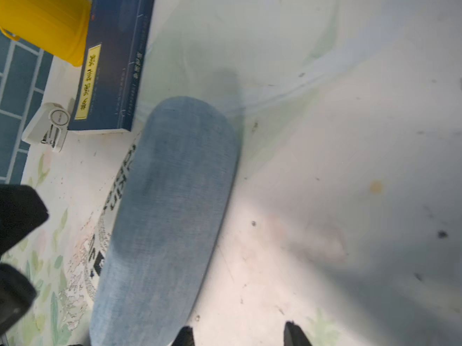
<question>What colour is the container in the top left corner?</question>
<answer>The container is yellow.</answer>
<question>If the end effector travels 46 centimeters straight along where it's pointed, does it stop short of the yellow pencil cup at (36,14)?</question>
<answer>no</answer>
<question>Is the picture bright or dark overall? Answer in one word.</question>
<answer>Bright</answer>
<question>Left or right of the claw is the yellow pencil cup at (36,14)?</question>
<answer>left</answer>
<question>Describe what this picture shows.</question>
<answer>A long, rounded, fabric-looking case lies on a pale patterned surface, with a book-like object and a cup-like container near it and black gripper parts at the edges of the view.</answer>
